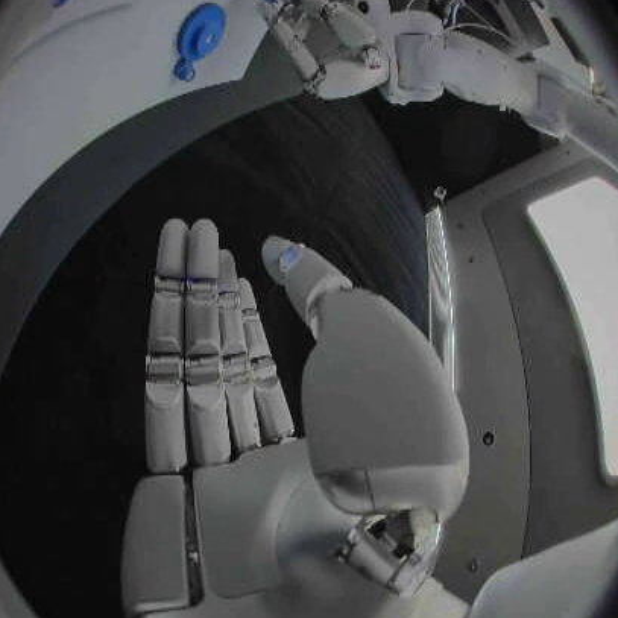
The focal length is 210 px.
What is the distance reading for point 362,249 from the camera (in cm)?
122.7

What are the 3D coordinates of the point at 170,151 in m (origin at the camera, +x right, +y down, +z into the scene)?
(-0.221, -0.212, 0.250)

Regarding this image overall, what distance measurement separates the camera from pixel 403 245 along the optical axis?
1.81m

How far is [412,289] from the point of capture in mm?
1791

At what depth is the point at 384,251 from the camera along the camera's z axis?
147.4 cm

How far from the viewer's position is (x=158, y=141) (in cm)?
20.8

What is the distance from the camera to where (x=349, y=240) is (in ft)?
3.76

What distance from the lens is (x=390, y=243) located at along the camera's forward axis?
158.8 cm

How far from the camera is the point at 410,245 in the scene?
198.4cm

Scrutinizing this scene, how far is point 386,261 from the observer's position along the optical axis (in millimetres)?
1457
